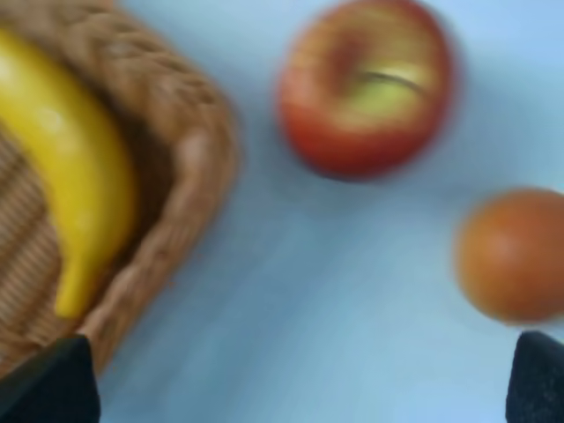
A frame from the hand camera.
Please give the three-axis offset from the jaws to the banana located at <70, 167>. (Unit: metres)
0.099 m to the left, 0.001 m up, 0.133 m forward

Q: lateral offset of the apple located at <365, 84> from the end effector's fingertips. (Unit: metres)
0.029 m to the right

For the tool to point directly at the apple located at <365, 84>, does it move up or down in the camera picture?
up

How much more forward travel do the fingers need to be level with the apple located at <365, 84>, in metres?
0.116 m

